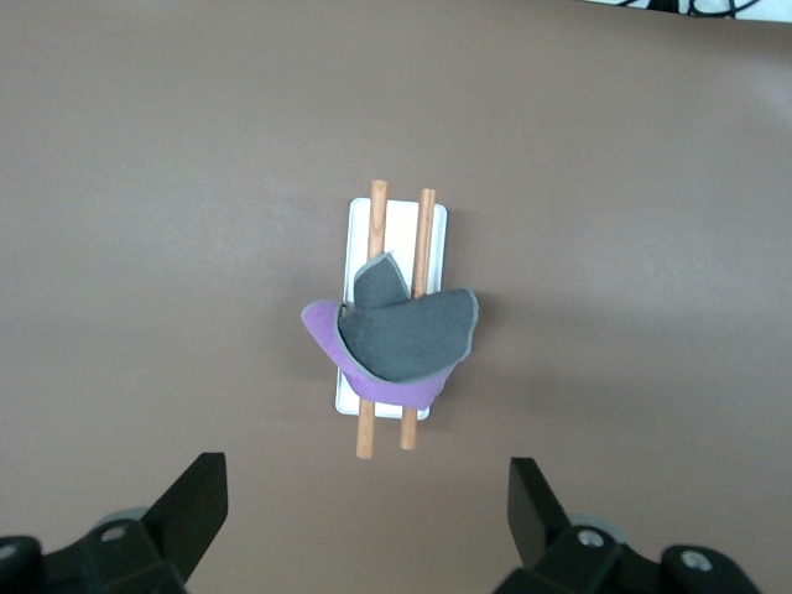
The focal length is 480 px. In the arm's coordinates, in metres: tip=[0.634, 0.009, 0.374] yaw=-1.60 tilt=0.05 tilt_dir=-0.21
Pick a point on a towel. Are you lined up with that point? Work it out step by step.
Towel: pixel (404, 342)
Where the gripper would land: (385, 366)
Gap right in the image ≈ 0.015 m
Gap up in the image ≈ 0.019 m
Image right, in the arm's axes = (cos(yaw), sin(yaw)) = (cos(-1.60), sin(-1.60)) = (-0.029, -1.000)
Image up, in the arm's axes = (-sin(yaw), cos(yaw)) = (1.000, -0.029)
Move = gap right × image right + gap up × image up = 0.015 × (-0.029, -1.000) + 0.019 × (1.000, -0.029) = (0.019, -0.016) m
New position = tip + move = (0.634, 0.009) + (0.019, -0.016) = (0.653, -0.007) m
Length of the move = √(0.019² + (-0.016)²) = 0.025 m
Lined up (within 0.02 m)? 0.025 ≥ 0.02, so no
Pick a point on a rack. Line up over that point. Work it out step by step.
Rack: pixel (396, 229)
Where the gripper would land: (385, 366)
Gap right in the image ≈ 0.012 m
Gap up in the image ≈ 0.129 m
Image right, in the arm's axes = (cos(yaw), sin(yaw)) = (cos(-1.60), sin(-1.60)) = (-0.029, -1.000)
Image up, in the arm's axes = (-sin(yaw), cos(yaw)) = (1.000, -0.029)
Move = gap right × image right + gap up × image up = 0.012 × (-0.029, -1.000) + 0.129 × (1.000, -0.029) = (0.129, -0.016) m
New position = tip + move = (0.634, 0.009) + (0.129, -0.016) = (0.763, -0.007) m
Length of the move = √(0.129² + (-0.016)²) = 0.130 m
Lined up already (within 0.02 m)? 0.130 ≥ 0.02, so no
